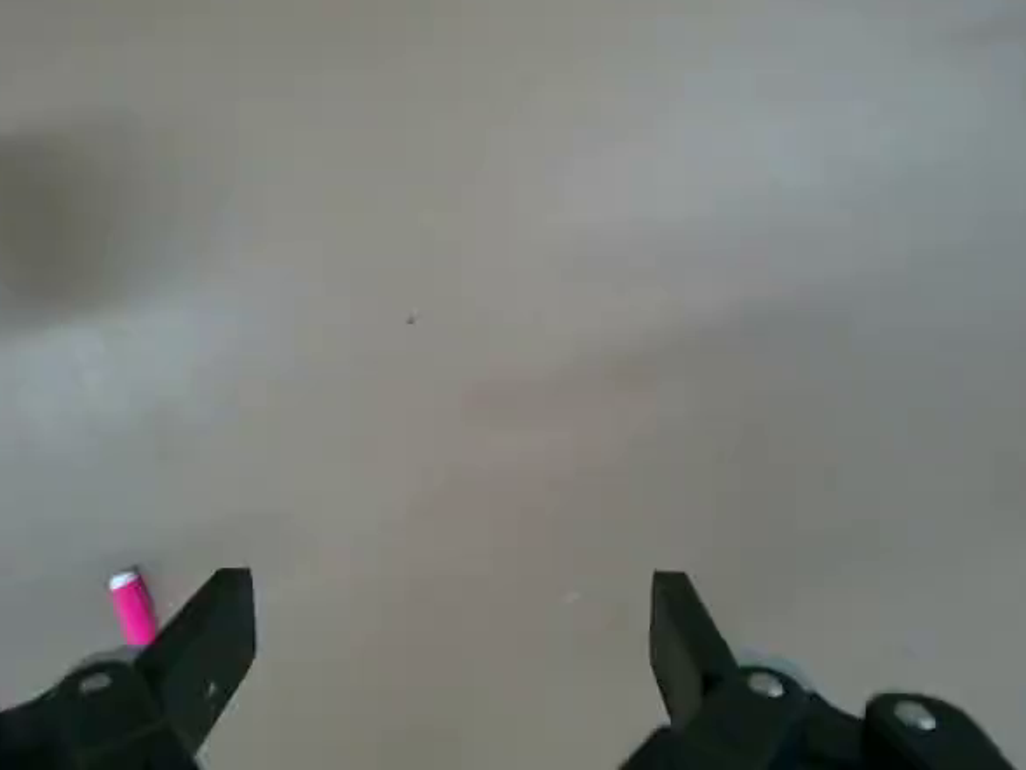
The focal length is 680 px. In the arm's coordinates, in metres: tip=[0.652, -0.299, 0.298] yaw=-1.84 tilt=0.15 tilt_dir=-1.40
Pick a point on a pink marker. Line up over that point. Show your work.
Pink marker: pixel (131, 600)
Where the gripper would land: (428, 409)
Offset right in the picture ≈ -0.191 m
Offset up in the picture ≈ -0.118 m
Picture right, in the arm's axes = (cos(yaw), sin(yaw)) = (cos(-1.84), sin(-1.84)) = (-0.266, -0.964)
Picture up, in the arm's axes = (-sin(yaw), cos(yaw)) = (0.964, -0.266)
Move = offset right · picture right + offset up · picture up = -0.191 · (-0.266, -0.964) + (-0.118) · (0.964, -0.266) = (-0.063, 0.216) m
New position = tip + move = (0.652, -0.299) + (-0.063, 0.216) = (0.589, -0.083) m
Length of the move = √((-0.063)² + 0.216²) = 0.225 m
Lined up already (within 0.02 m)? 0.225 ≥ 0.02, so no
